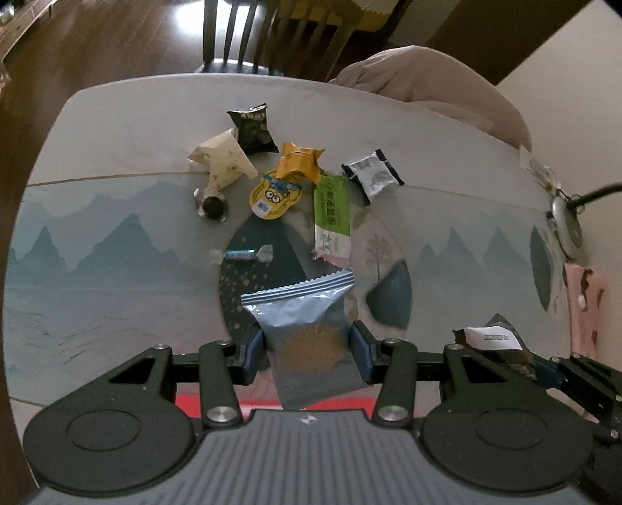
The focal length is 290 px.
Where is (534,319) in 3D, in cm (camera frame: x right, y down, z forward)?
(46.2, 12.3, 45.0)

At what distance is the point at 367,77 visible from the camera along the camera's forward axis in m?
0.646

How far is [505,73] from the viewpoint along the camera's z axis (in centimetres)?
164.8

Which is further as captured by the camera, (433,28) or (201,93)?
(433,28)

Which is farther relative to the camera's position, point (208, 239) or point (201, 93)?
point (201, 93)

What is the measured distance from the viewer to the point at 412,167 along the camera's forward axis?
17.01 inches

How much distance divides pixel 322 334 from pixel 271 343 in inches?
0.98

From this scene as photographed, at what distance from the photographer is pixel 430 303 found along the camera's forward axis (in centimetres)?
38.4

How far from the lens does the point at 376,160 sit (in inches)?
15.40

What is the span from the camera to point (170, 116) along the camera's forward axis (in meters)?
0.341

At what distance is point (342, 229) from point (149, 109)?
0.324m

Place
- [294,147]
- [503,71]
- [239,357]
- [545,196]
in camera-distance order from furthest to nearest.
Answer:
[503,71] > [545,196] > [294,147] > [239,357]

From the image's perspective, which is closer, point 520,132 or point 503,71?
point 520,132

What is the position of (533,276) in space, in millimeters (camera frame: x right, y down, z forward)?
(473, 35, 474)

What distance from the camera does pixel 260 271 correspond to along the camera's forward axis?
330mm

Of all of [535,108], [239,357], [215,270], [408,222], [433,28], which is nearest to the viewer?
[239,357]

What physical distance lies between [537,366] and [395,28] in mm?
2159

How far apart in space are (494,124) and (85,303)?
0.914m

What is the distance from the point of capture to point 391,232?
39.1 centimetres

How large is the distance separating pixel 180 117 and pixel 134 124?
7.0 cm

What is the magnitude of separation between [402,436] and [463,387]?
24mm

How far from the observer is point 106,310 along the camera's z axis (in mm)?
269

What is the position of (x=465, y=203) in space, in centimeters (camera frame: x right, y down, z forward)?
(27.9, -9.7, 45.1)
